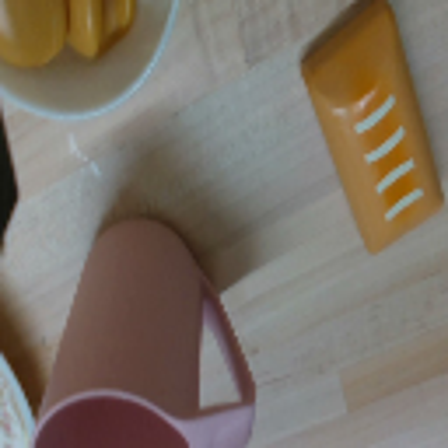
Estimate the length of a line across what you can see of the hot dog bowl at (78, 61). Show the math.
Real span ≈ 6.6 cm
Edges: (16, 102), (166, 37)
Apparent span = √((166 − 16)² + (102 − 37)²) = 163 px
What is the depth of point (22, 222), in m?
0.26
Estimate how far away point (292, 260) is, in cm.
26.9
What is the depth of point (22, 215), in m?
0.25
